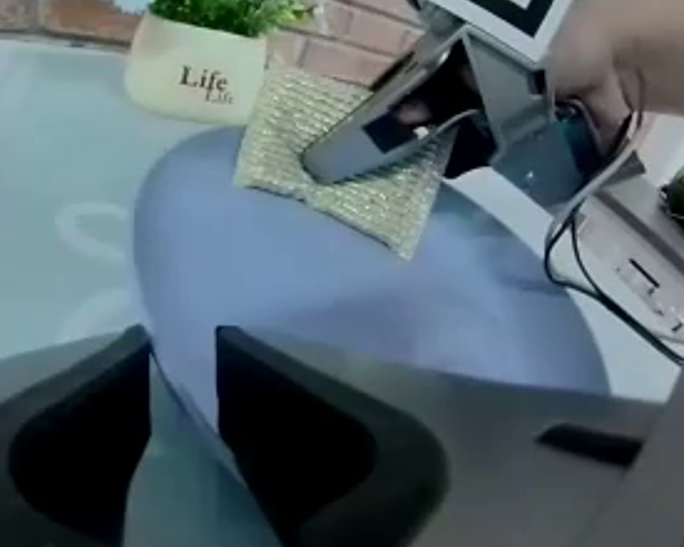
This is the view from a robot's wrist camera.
camera to the spot at (359, 113) distance pls
Answer in a sentence.
By my estimate, the spot at (359, 113) is 0.194 m from the camera.
Camera distance of the plate at (371, 287)? Answer in a sentence.
The distance between the lens and the plate at (371, 287) is 0.208 m.
which of the spot at (152, 239) and the scrubber at (337, 167) does the camera see from farther away
Answer in a sentence.
Comparing the spot at (152, 239) with the scrubber at (337, 167), the object at greater depth is the scrubber at (337, 167).
Checking: how far is the spot at (98, 279) from my camera right now? Answer in a sentence.
The distance between the lens and the spot at (98, 279) is 0.132 m.
Quick one: depth of the spot at (324, 277)? Answer in a sentence.
The camera is separated from the spot at (324, 277) by 0.198 m.
